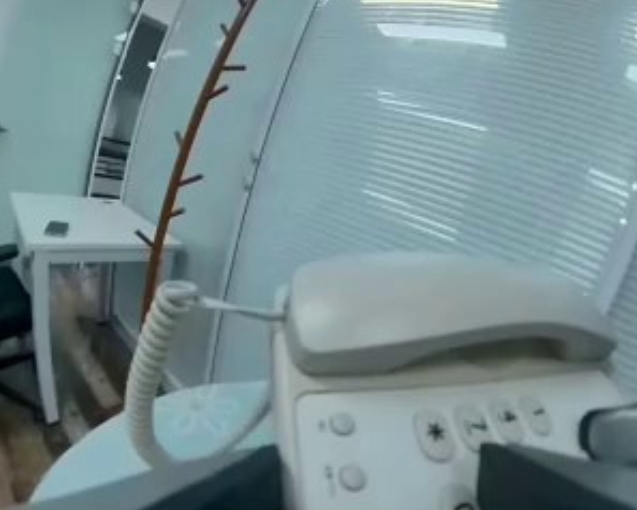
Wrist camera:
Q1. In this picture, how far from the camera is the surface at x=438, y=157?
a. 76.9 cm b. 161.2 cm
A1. a

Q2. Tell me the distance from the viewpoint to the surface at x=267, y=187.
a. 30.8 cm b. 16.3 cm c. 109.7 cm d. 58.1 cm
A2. c

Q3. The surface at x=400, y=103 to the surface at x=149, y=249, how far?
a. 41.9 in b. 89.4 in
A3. a

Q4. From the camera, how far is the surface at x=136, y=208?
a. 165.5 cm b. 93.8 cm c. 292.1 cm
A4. a

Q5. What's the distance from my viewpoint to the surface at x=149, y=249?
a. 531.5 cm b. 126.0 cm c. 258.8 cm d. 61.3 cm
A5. b

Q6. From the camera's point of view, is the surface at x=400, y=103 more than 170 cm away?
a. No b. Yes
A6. a

